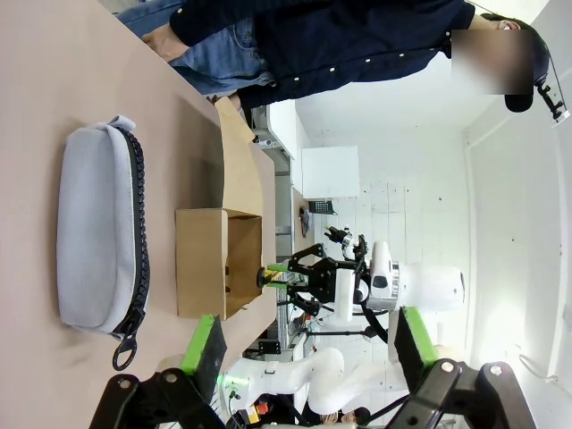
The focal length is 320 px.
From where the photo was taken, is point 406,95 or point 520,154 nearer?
point 520,154

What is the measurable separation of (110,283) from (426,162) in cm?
349.5

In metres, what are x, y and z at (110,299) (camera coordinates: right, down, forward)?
(-0.165, 0.075, 0.267)

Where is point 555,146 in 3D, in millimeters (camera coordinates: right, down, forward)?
(1796, -489, 1584)

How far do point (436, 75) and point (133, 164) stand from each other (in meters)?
2.60

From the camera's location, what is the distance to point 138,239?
0.28 m

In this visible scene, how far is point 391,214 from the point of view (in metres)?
3.31

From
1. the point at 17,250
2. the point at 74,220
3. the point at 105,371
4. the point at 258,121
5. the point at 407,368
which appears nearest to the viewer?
the point at 407,368

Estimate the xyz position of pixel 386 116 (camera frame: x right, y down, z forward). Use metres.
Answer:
(1.010, -1.037, 3.053)

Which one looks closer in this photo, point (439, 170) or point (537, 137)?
point (537, 137)

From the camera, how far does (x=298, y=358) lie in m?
2.15

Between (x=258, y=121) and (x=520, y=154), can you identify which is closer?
(x=258, y=121)

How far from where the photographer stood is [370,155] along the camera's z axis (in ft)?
11.00

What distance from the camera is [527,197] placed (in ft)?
6.64

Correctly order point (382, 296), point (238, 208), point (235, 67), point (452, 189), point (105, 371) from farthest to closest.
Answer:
point (452, 189) > point (235, 67) > point (238, 208) > point (382, 296) > point (105, 371)

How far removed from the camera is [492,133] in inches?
100.86

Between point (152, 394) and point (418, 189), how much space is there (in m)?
3.52

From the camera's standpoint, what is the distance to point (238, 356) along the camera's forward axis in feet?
2.51

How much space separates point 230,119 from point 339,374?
0.81 m

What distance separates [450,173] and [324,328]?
2112mm

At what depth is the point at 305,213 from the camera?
2428mm

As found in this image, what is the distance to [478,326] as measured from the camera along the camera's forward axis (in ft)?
9.66

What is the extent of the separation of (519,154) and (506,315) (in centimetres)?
139.2
